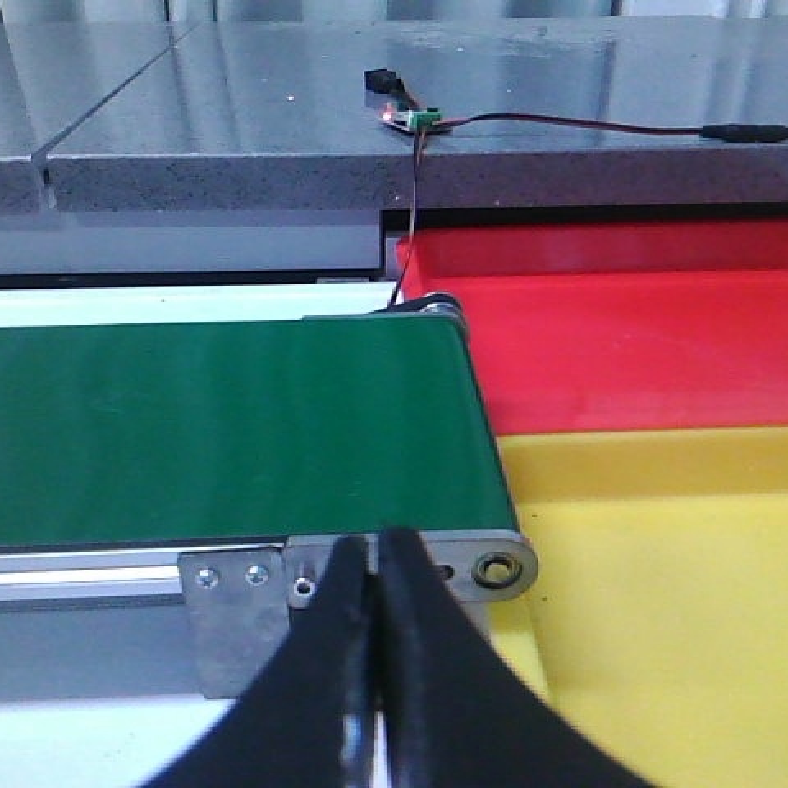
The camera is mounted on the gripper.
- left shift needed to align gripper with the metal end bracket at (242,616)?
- Yes.
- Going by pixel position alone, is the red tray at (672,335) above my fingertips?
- Yes.
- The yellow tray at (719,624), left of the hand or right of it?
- Right.
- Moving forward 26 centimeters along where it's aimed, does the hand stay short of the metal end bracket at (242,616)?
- No.
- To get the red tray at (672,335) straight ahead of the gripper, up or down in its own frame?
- Down.
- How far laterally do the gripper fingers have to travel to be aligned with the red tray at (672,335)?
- Right: 18.5 centimeters.
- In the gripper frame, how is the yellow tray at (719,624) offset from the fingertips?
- Right: 13.0 centimeters; down: 12.8 centimeters; forward: 16.2 centimeters.
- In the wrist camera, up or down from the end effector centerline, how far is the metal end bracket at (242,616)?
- Down: 9.6 centimeters.
